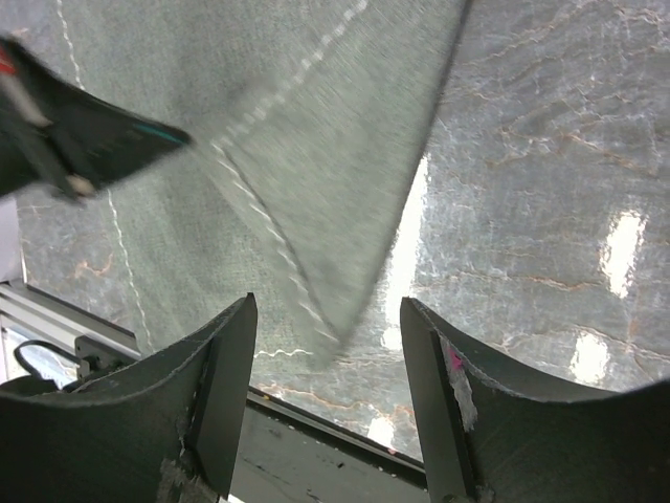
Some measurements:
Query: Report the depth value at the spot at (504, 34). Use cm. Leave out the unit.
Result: 24.1
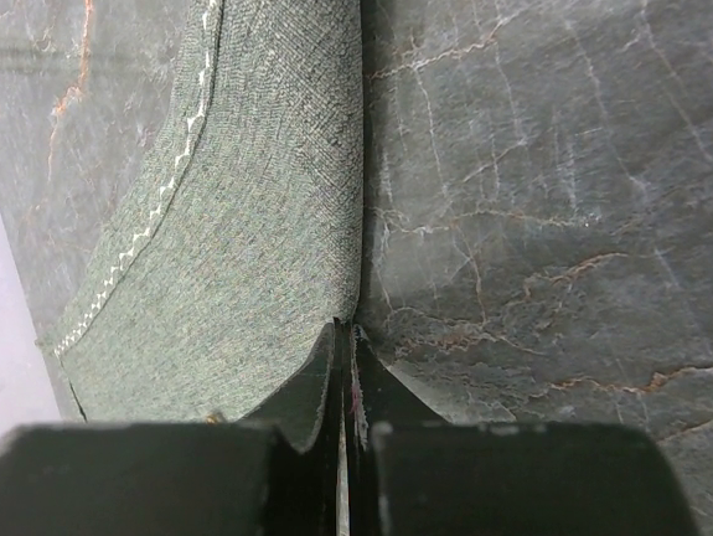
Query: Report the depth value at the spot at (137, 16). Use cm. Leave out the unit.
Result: 20.1
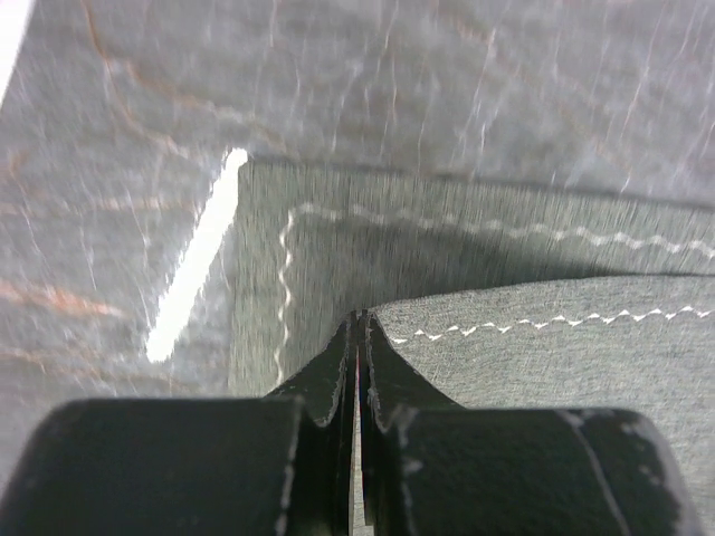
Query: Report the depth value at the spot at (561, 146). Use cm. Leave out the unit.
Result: 20.1
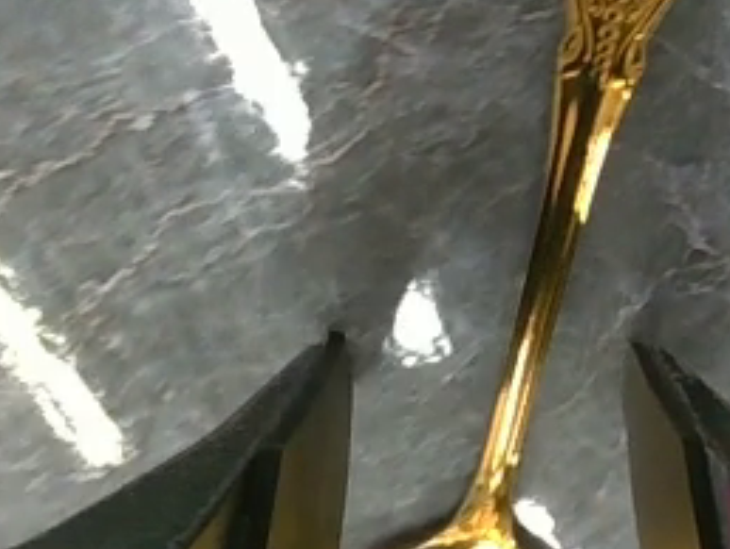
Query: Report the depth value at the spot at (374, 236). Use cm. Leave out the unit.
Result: 14.4
